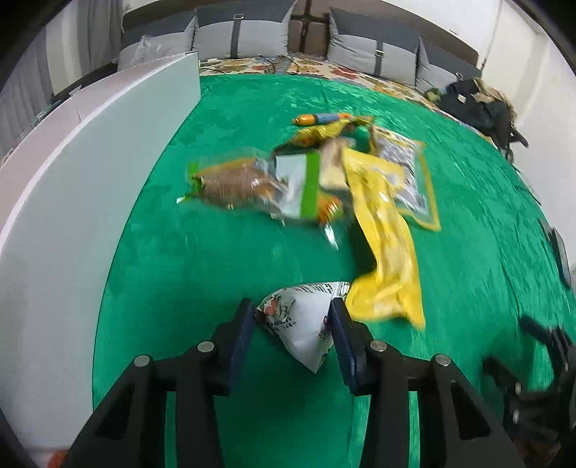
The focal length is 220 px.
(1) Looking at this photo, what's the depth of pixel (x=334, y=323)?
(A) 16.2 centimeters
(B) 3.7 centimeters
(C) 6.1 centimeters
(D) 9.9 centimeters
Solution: (D) 9.9 centimeters
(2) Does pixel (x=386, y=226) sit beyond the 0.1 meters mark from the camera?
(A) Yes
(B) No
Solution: (A) Yes
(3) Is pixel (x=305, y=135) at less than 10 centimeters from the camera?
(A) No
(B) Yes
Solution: (A) No
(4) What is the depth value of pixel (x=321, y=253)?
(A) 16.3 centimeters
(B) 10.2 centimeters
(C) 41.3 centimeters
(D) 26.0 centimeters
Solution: (A) 16.3 centimeters
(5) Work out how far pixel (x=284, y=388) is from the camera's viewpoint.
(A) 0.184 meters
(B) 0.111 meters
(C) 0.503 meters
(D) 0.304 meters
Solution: (B) 0.111 meters
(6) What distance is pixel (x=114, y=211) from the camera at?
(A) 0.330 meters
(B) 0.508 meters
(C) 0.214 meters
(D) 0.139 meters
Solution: (D) 0.139 meters
